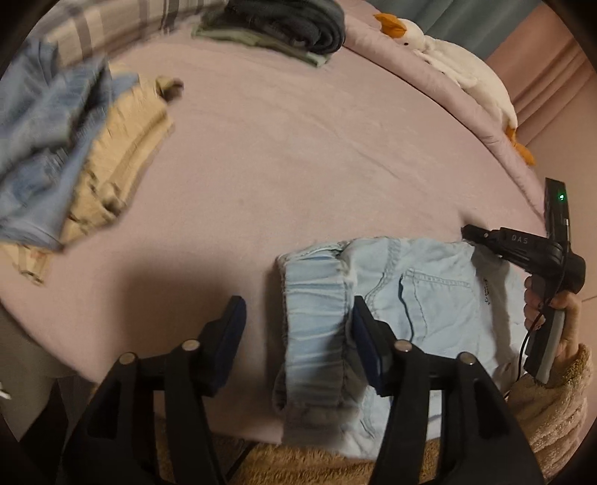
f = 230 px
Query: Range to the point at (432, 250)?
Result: 6.9 inches, roughly.
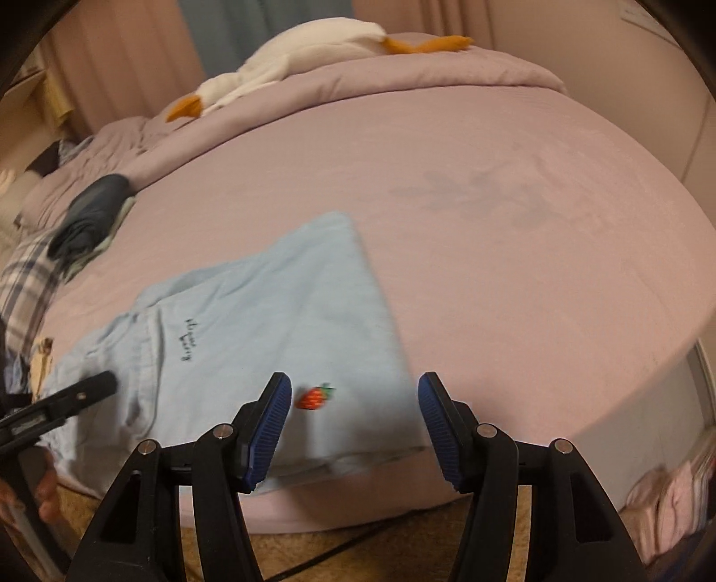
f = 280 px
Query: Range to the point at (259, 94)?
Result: 18.7 inches, roughly.
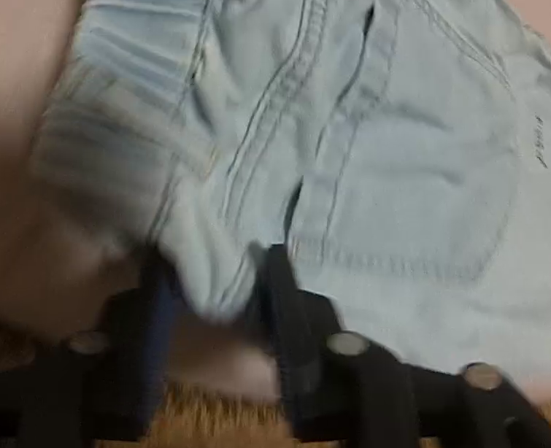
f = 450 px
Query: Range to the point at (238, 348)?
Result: 5.5 inches, roughly.
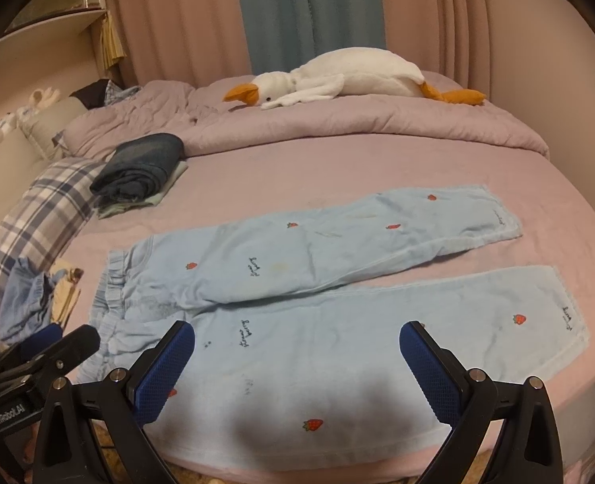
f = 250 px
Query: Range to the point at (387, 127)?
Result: 22.4 inches, roughly.
